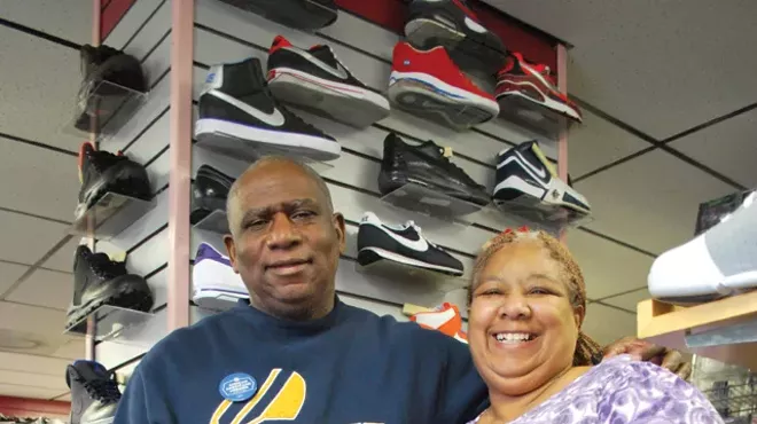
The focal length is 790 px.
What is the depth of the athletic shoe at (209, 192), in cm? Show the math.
Edge pixels: (208, 164), (197, 226)
Real span parallel to the image plane ≈ 15.1 cm
Span in pixels = √((208 - 197)² + (226 - 164)²) = 63 px
Depth = focal length · real span / span in pixels = 790 · 15.1 / 63 = 189.3 cm
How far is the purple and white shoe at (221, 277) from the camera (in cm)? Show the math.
Edge pixels: (208, 243), (208, 310)
Real span parallel to the image plane ≈ 15.8 cm
Span in pixels = 310 - 243 = 67 px
Depth = focal length · real span / span in pixels = 790 · 15.8 / 67 = 186.3 cm
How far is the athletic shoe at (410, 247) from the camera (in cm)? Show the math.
Edge pixels: (357, 251), (462, 262)
Real span parallel to the image plane ≈ 29.9 cm
Span in pixels = √((462 - 357)² + (262 - 251)²) = 106 px
Depth = focal length · real span / span in pixels = 790 · 29.9 / 106 = 222.8 cm
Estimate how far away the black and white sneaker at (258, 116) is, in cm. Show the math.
Edge pixels: (194, 138), (335, 138)
Real span parallel to the image plane ≈ 35.6 cm
Span in pixels = 335 - 194 = 141 px
Depth = focal length · real span / span in pixels = 790 · 35.6 / 141 = 199.5 cm
